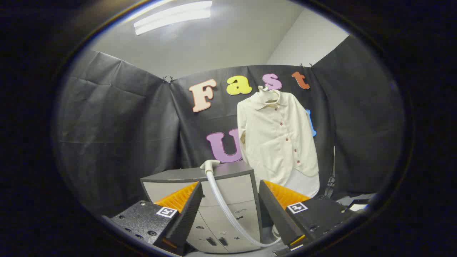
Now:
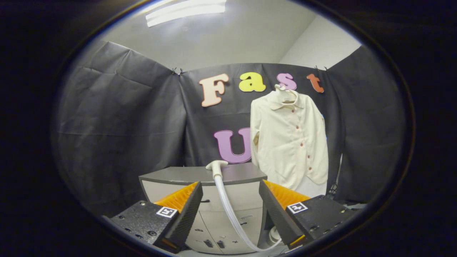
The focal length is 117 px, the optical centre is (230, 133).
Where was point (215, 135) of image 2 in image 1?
[208, 137]
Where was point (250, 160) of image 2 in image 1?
[241, 159]
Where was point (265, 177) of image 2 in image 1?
[252, 171]
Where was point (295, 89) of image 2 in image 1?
[279, 88]
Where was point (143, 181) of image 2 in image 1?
[144, 183]
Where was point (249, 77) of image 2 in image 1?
[235, 80]
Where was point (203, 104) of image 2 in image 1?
[194, 109]
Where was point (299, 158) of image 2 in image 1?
[286, 152]
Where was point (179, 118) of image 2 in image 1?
[172, 124]
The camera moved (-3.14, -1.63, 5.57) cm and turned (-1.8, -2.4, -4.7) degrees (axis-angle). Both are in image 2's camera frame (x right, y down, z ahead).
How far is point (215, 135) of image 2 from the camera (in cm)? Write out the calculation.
Same point in image 1: (208, 137)
Lens distortion: small
With the camera's turn undone = (208, 137) rotated by (1.8, 2.4, 4.7) degrees = (213, 132)
Disparity in y = 132 - 135 = -3 px, too small to triangulate
Depth: about 87.5 cm
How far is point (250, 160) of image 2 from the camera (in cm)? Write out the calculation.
Same point in image 1: (241, 159)
Lens distortion: too large to triangulate
Depth: about 86.4 cm
